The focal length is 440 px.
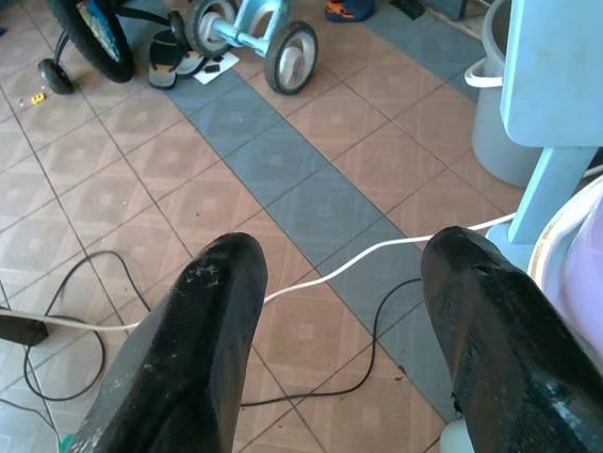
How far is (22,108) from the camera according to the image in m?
1.30

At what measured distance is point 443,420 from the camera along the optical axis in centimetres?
75.4

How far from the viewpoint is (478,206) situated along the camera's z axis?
93.3 centimetres

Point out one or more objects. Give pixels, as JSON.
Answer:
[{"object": "thin white cable", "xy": [339, 270]}]

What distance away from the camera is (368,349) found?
83.6 centimetres

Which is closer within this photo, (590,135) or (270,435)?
(590,135)

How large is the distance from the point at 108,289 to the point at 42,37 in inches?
38.77

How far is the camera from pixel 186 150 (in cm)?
113.1

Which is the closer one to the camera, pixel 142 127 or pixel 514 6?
pixel 514 6

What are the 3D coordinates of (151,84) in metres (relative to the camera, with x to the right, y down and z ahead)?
(-0.427, -0.406, 1.254)

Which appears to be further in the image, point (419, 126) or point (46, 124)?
point (46, 124)

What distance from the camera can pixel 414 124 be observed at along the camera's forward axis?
1055 millimetres

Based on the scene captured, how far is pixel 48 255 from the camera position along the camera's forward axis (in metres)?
1.05

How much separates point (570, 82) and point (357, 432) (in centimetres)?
65.5

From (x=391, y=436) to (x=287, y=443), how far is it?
0.19 metres

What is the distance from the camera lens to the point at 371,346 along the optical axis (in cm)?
83.6

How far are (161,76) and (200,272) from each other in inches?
51.08

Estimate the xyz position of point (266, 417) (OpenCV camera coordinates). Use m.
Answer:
(-0.064, 0.357, 0.806)
